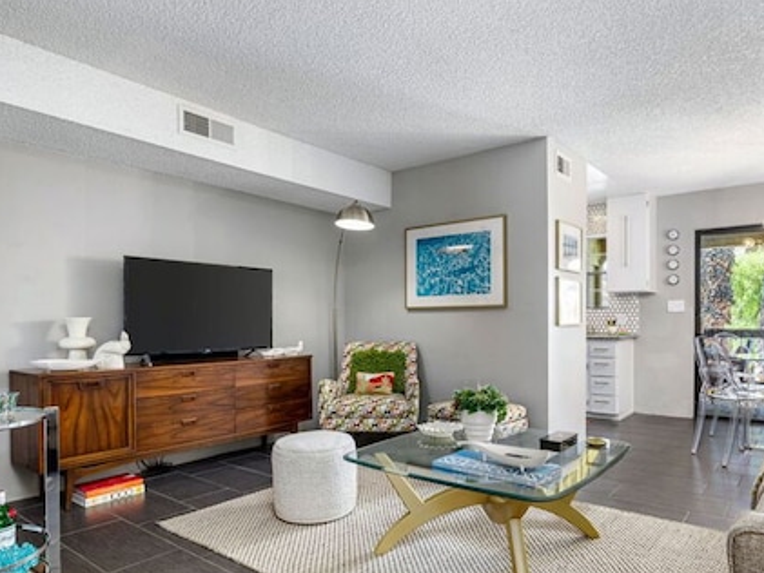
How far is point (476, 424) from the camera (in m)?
2.812
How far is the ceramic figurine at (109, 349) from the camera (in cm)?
342.8
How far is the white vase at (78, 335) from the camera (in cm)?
338.7
